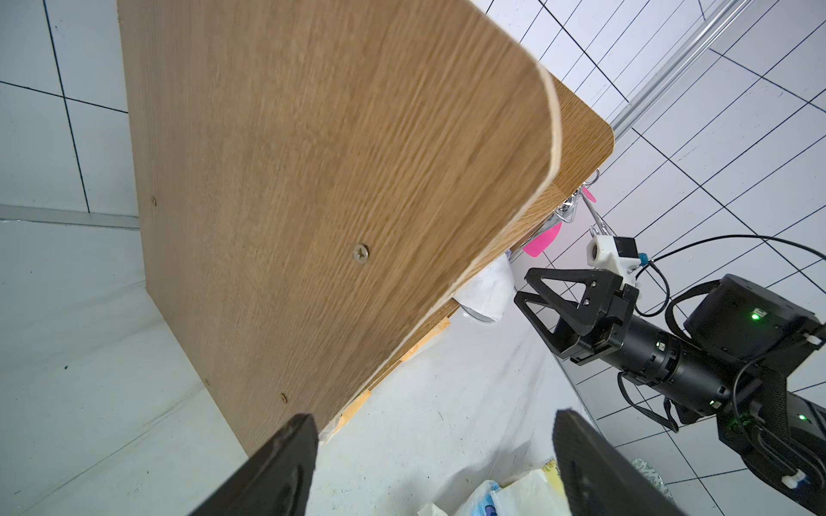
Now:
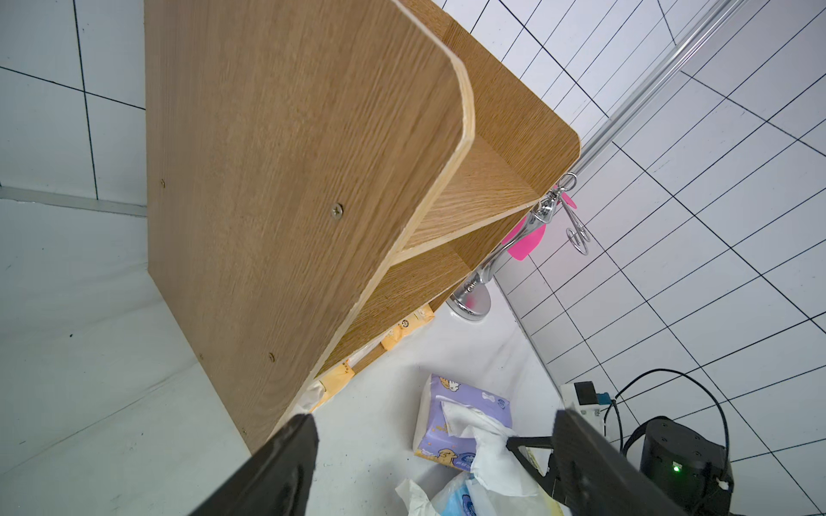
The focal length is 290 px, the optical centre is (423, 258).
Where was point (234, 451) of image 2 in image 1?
hidden
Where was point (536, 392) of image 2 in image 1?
[552, 392]
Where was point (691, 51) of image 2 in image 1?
[721, 26]
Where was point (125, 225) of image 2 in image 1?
[120, 240]
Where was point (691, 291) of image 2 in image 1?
hidden
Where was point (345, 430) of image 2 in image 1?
[362, 451]
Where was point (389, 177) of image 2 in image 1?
[434, 218]
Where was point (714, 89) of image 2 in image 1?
[748, 68]
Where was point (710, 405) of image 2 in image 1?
hidden
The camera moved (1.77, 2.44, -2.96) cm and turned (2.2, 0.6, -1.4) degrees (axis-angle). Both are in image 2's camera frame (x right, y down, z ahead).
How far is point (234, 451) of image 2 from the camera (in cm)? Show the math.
Same point in image 1: hidden, so can't triangulate
Depth by eye ≈ 30.9 cm
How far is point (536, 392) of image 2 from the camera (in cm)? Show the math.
Same point in image 1: (552, 392)
Lens distortion: small, but non-square pixels can throw off triangulation
Depth by eye ≈ 65.9 cm
